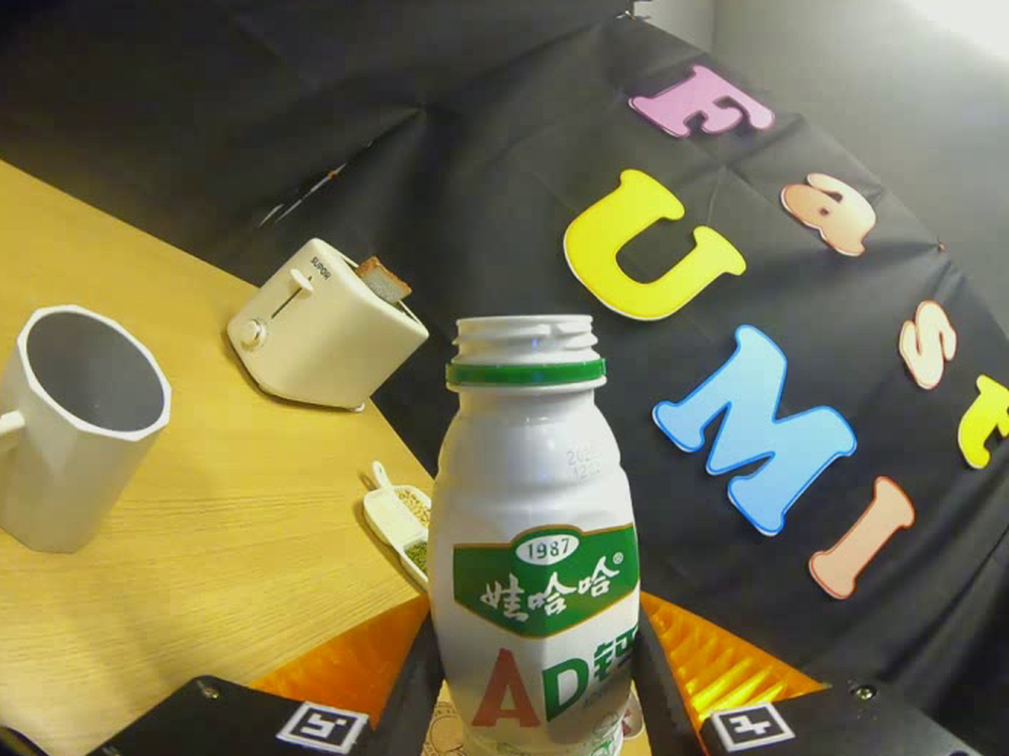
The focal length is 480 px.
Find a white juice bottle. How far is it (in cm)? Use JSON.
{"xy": [535, 570], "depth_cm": 9.9}
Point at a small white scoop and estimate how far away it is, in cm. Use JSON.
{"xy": [398, 504], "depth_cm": 51.8}
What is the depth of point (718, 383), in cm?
85.6
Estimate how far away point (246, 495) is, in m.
0.34
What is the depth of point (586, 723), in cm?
10.9
